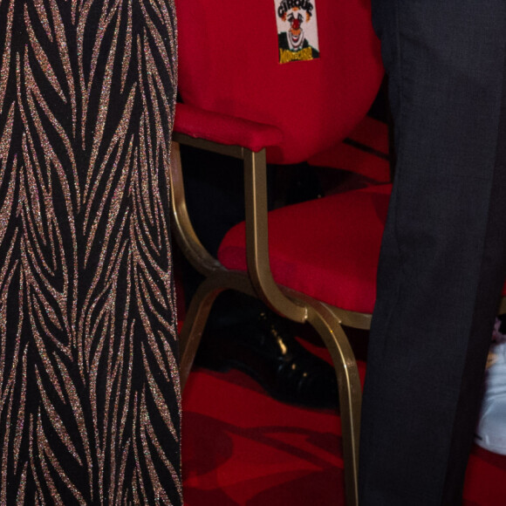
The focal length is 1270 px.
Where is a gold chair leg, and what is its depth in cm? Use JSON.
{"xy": [195, 325], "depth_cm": 252.4}
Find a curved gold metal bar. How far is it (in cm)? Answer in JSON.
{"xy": [262, 238], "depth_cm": 222.7}
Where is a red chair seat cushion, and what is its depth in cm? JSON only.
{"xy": [323, 247], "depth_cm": 231.6}
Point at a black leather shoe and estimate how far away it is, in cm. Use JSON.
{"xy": [270, 360], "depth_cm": 300.2}
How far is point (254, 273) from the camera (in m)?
2.254
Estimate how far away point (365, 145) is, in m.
3.366
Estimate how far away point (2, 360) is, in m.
1.910
